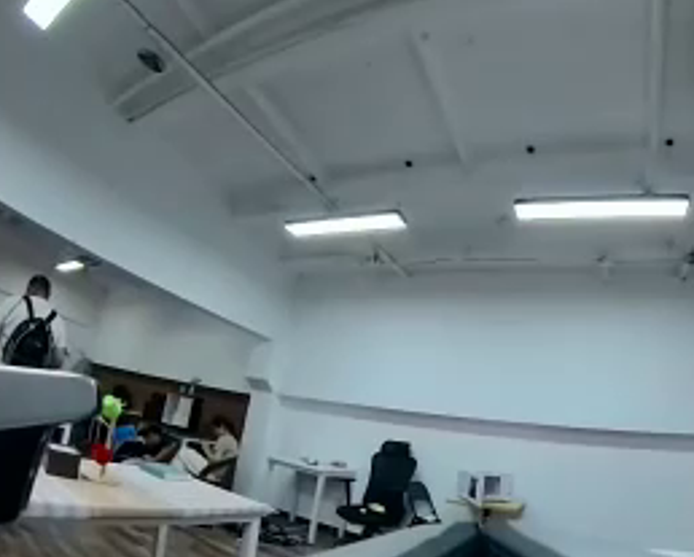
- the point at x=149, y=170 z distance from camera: 4.0m.
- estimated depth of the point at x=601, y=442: 3.0m.
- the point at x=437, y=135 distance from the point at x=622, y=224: 1.9m.
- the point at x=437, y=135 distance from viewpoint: 3.2m.
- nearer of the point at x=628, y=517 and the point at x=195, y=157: The point at x=628, y=517.
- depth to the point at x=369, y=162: 3.7m.
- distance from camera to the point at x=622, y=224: 3.1m.
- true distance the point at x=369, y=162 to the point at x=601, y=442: 3.4m.
